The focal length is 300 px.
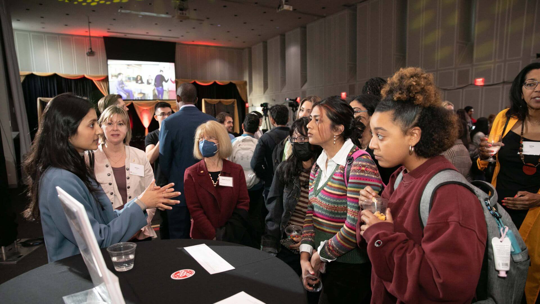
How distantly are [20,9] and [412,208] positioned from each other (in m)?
12.3

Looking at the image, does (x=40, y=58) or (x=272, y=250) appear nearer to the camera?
(x=272, y=250)

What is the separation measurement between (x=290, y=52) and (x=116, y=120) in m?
11.1

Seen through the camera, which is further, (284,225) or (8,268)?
(8,268)

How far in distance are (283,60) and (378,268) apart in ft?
42.8

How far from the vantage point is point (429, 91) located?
1.07m

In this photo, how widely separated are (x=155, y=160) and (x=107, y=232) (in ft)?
6.98

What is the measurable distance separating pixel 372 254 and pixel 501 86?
7.68m

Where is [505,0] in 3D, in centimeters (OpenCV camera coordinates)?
(513, -329, 646)

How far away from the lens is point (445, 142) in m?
1.08

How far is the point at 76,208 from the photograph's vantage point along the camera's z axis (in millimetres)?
721

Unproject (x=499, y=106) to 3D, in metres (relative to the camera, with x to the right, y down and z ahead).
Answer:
(5.24, -1.03, 6.77)

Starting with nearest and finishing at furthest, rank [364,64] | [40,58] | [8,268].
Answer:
[8,268], [364,64], [40,58]

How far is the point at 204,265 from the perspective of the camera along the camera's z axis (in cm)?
127

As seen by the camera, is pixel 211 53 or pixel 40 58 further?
pixel 211 53

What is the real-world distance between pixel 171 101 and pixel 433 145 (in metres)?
13.6

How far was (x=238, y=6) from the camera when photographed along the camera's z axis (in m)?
9.40

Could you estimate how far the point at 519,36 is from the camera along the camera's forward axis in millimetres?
6328

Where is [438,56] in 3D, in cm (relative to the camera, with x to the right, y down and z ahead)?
(436, -248, 768)

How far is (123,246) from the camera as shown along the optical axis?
49.0 inches

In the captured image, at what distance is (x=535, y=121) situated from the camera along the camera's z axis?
1.98 metres

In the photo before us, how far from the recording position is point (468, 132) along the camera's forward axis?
3.72 metres

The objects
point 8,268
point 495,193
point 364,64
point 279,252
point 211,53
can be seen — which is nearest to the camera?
point 495,193
